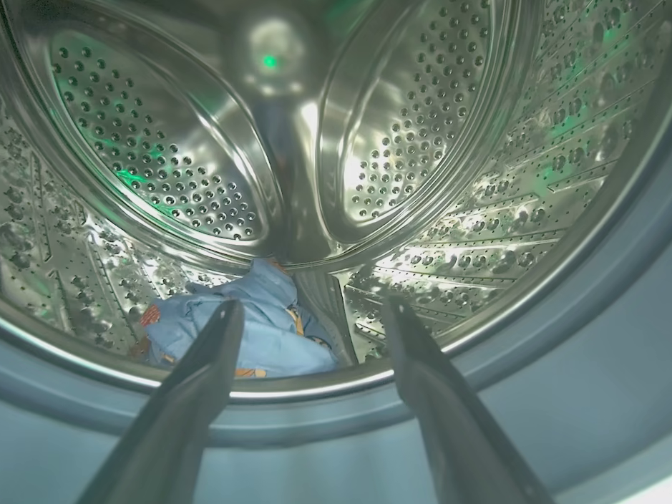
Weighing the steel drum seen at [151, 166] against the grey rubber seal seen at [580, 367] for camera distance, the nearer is the grey rubber seal.
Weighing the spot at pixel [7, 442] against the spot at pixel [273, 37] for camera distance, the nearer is the spot at pixel [7, 442].
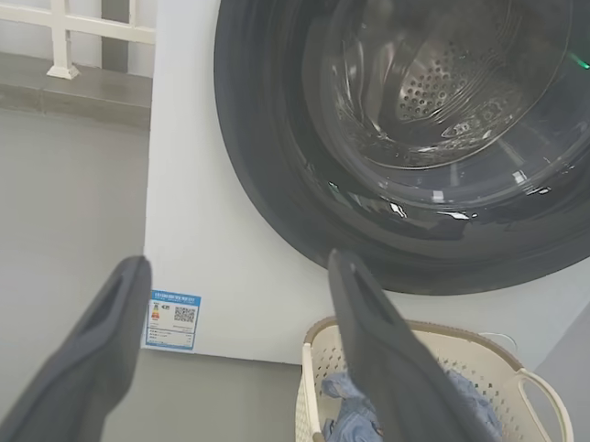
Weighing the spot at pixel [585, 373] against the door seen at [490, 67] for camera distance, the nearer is the door seen at [490, 67].
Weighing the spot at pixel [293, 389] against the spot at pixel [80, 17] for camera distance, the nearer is the spot at pixel [293, 389].
